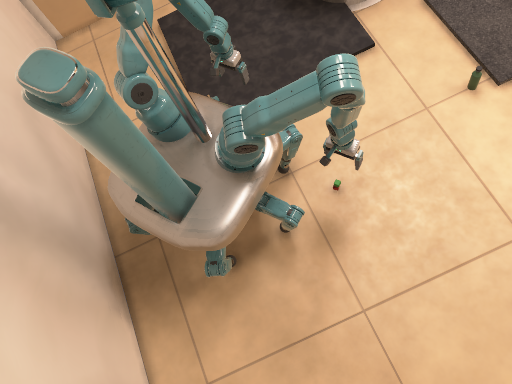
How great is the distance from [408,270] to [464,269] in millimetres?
183

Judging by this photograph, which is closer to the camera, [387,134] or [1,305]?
[1,305]

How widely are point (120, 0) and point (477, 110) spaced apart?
4.714 feet

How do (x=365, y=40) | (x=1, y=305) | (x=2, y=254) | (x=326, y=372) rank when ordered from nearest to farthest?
(x=1, y=305), (x=2, y=254), (x=326, y=372), (x=365, y=40)

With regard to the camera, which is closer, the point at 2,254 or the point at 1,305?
the point at 1,305

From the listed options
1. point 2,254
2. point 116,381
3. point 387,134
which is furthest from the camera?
point 387,134

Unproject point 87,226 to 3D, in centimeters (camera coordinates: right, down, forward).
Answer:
(-64.4, 13.2, 168.8)

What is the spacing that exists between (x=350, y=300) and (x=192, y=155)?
2.438 feet

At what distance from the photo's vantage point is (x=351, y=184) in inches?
67.55

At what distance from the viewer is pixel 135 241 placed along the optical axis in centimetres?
181.0

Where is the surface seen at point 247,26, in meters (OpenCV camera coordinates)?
(-0.040, -0.788, 2.103)

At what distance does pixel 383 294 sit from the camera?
1.534 metres

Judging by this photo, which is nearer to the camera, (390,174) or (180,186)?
(180,186)

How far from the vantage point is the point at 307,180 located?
1.760 m

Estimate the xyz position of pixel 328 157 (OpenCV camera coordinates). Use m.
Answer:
(0.217, -0.103, 1.319)

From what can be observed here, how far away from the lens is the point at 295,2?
210.0cm

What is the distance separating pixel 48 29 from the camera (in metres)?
2.303

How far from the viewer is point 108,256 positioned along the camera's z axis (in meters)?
1.748

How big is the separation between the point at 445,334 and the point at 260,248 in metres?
0.697

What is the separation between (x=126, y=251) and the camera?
5.908ft

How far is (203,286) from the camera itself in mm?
1677

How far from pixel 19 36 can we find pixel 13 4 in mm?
232

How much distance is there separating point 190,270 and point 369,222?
2.317 feet
